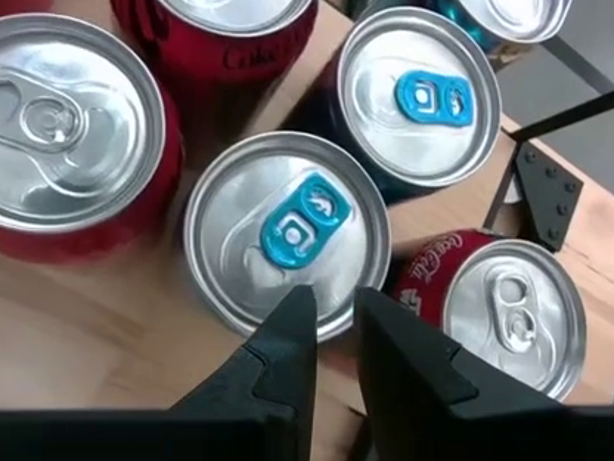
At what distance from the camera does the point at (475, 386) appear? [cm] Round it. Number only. 6
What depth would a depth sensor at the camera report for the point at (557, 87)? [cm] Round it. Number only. 154
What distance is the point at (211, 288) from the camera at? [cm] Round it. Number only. 11
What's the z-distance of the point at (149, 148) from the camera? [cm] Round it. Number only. 12
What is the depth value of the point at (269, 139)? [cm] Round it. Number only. 11
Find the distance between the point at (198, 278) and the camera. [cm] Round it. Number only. 11
